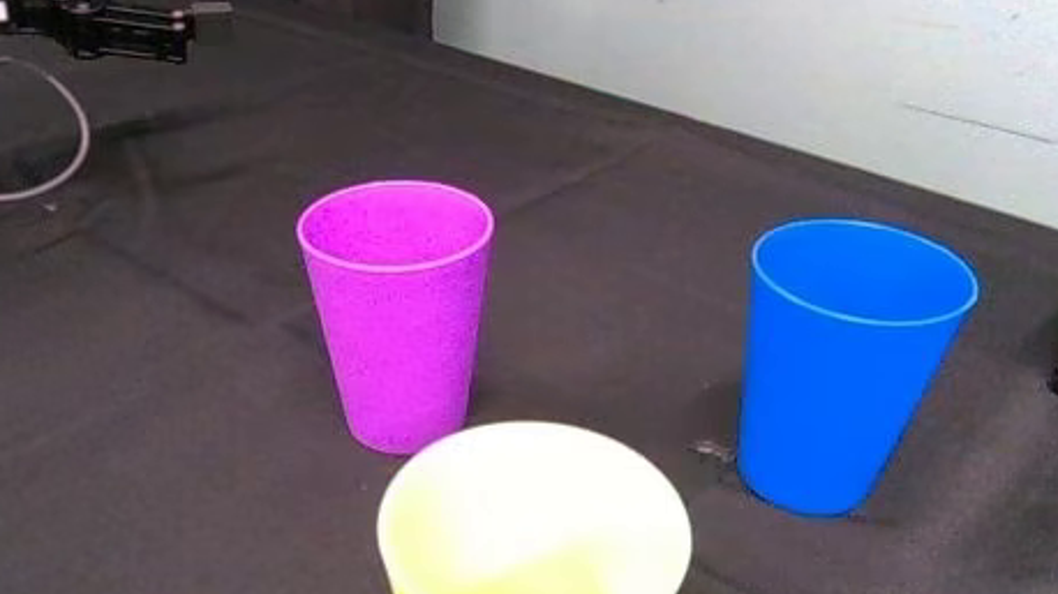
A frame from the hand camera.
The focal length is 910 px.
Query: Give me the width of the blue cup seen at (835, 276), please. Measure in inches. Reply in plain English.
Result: The width of the blue cup seen at (835, 276) is 2.2 in.
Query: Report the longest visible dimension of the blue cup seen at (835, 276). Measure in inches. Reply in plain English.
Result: Measured along its longest side, the blue cup seen at (835, 276) is about 3.7 in.
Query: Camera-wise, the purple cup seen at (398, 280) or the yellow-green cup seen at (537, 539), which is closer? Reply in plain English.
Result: Depth-wise, of the purple cup seen at (398, 280) and the yellow-green cup seen at (537, 539), the nearer is the yellow-green cup.
